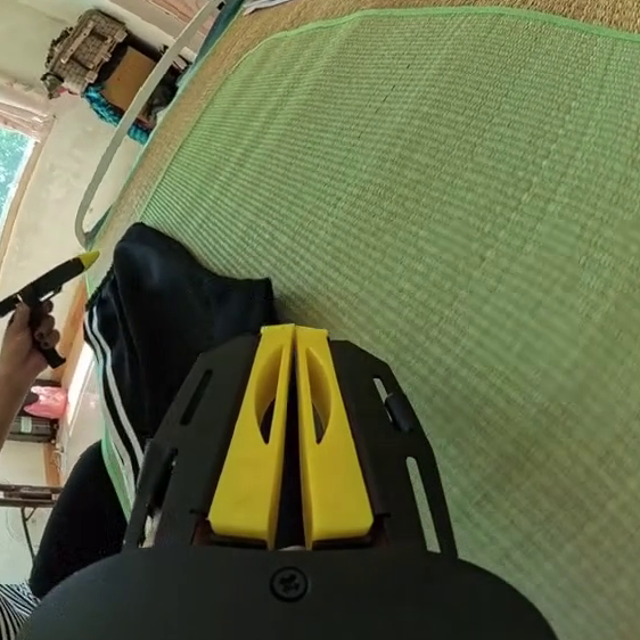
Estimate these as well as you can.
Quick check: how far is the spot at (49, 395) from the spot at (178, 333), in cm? 335.8 centimetres
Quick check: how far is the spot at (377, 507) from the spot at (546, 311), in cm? 14.4 centimetres
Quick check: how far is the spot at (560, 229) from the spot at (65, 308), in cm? 362.5 centimetres
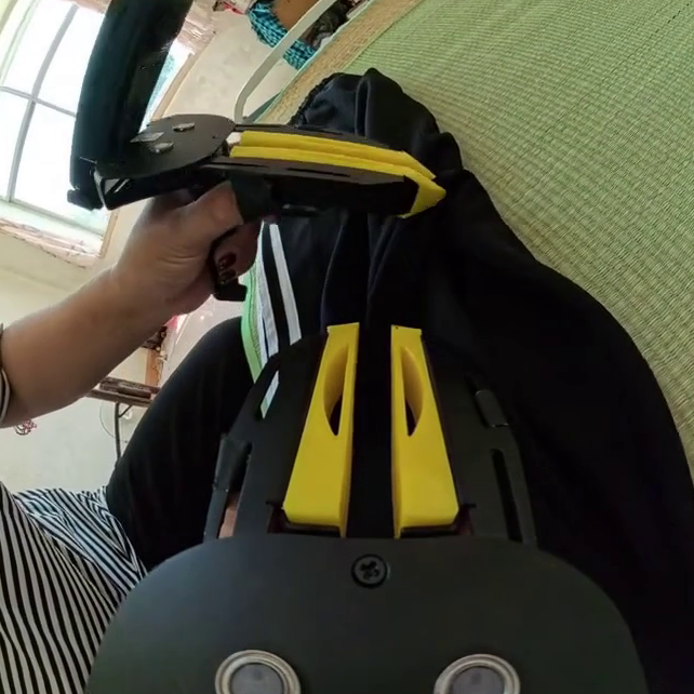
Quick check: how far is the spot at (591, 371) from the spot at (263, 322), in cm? 26.1 centimetres
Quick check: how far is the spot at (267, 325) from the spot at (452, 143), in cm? 22.0 centimetres
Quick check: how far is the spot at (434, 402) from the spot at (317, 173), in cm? 10.1 centimetres
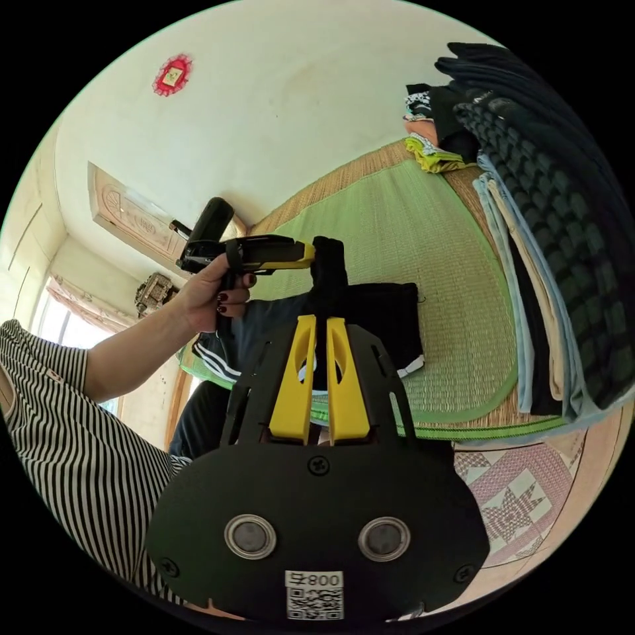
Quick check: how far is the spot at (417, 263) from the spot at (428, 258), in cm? 2.4 centimetres
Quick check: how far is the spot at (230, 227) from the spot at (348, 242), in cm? 98.4 centimetres
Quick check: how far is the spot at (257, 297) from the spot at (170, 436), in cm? 329.5 centimetres
